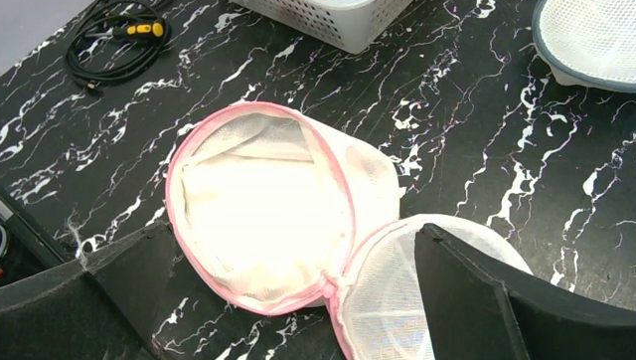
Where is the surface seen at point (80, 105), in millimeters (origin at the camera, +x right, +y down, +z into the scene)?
(-318, -99, 571)

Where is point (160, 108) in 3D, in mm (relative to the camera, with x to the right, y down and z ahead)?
(-198, -89, 540)

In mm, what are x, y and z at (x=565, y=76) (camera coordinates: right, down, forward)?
(243, -102, 421)

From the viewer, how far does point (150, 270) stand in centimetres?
12.7

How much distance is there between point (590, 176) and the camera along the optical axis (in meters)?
0.391

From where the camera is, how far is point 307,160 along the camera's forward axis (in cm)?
38.4

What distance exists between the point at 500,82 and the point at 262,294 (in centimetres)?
33.6

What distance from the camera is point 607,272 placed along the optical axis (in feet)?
1.134

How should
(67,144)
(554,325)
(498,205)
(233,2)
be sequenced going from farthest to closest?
(233,2), (67,144), (498,205), (554,325)

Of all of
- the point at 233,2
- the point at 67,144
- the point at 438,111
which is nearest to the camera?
the point at 438,111

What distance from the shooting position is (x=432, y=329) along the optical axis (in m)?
0.129

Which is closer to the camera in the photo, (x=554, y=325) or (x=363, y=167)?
(x=554, y=325)

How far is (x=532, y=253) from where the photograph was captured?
1.196 ft

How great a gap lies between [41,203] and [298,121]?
0.343m

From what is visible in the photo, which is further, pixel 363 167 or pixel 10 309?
pixel 363 167

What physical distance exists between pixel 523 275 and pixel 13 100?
0.713 metres

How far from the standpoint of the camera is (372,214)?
35.3 cm

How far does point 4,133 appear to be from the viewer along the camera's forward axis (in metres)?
0.572

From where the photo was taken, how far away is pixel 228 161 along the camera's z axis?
382mm

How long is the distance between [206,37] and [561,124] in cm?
45.5

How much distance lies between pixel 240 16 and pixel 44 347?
595 mm

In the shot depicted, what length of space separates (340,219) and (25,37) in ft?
2.043

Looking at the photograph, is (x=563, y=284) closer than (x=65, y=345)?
No
